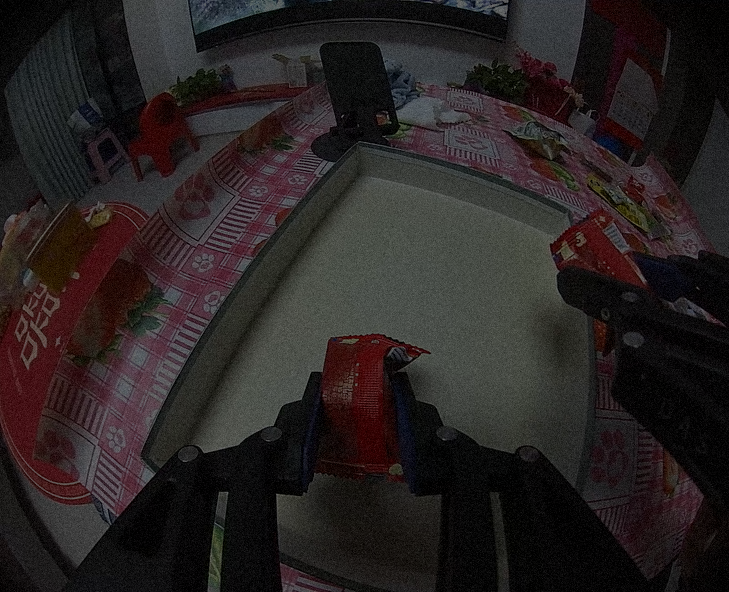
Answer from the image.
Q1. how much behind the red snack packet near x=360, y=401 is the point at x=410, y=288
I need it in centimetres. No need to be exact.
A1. 8 centimetres

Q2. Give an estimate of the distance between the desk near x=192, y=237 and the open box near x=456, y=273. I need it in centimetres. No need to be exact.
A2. 21 centimetres

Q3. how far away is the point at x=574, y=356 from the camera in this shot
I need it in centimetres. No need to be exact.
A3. 14 centimetres

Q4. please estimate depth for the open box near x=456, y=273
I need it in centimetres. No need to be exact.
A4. 19 centimetres

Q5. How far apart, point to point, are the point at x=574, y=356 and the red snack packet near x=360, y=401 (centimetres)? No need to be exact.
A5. 14 centimetres

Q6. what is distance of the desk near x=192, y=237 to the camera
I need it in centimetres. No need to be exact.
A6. 20 centimetres

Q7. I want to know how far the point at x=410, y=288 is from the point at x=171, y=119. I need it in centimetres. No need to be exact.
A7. 196 centimetres

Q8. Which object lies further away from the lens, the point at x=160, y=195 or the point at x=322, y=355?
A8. the point at x=160, y=195

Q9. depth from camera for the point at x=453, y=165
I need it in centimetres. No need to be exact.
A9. 21 centimetres

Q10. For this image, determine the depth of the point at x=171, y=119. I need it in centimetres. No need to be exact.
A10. 115 centimetres

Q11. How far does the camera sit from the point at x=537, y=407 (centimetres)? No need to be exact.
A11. 14 centimetres

